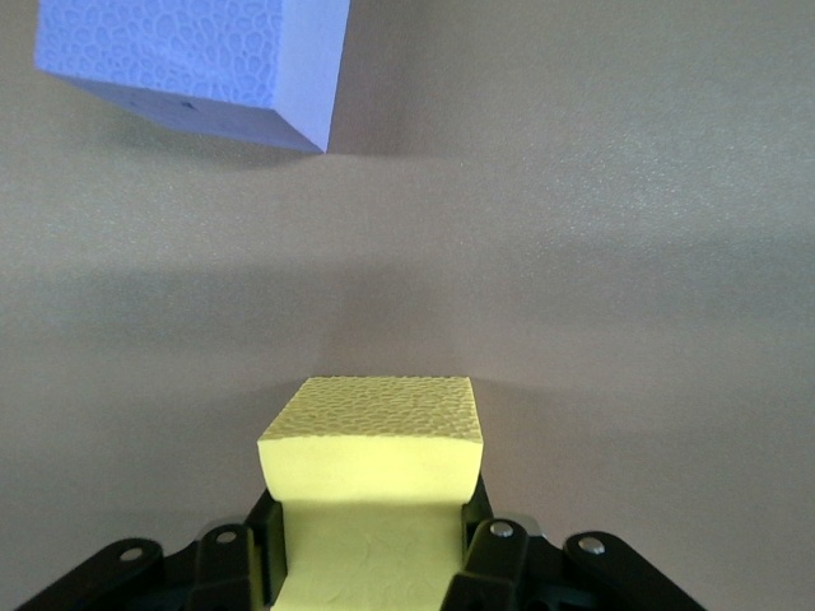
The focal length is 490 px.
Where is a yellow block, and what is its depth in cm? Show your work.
Pixel: (372, 458)
Edges: (273, 493), (471, 493)
Size in pixels = 471 − 273 = 198 px
Actual size ≈ 5.3 cm
Depth = focal length × actual size ÷ size in pixels = 490 × 5.3 ÷ 198 = 13.1 cm
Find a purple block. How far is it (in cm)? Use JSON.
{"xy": [233, 69], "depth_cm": 11.6}
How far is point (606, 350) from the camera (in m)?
0.180
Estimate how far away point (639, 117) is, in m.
0.169
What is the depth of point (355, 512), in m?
0.127
